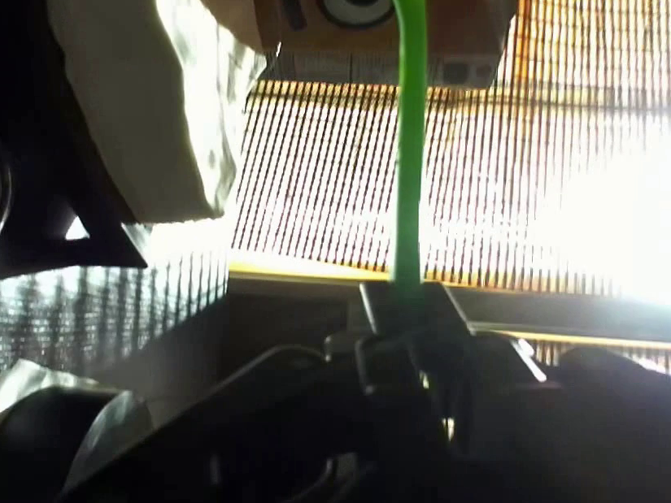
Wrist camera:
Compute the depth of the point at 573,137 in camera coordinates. Around 142.2 cm.
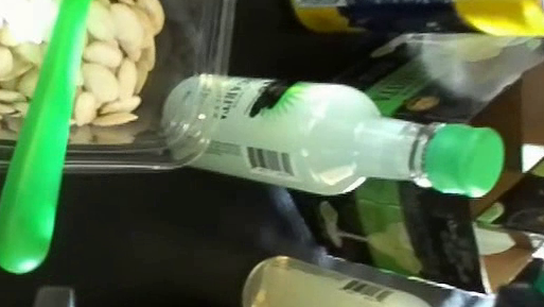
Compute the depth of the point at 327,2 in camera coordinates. Around 43.4 cm.
